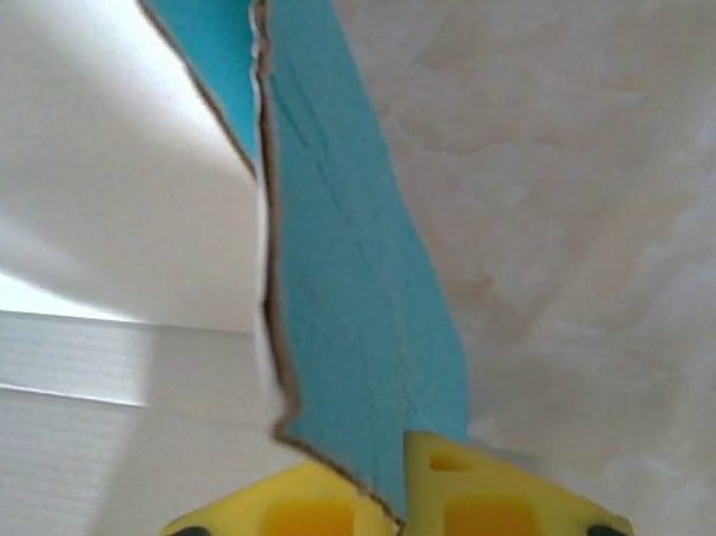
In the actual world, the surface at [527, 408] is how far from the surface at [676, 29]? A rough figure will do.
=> about 0.13 m
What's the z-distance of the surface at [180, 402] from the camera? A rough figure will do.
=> about 0.20 m
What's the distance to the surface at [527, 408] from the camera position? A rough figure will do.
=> about 0.17 m
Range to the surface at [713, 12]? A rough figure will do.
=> about 0.18 m
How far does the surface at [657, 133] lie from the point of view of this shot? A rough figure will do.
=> about 0.18 m
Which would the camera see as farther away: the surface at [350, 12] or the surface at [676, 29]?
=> the surface at [350, 12]
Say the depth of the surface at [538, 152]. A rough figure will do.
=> about 0.19 m
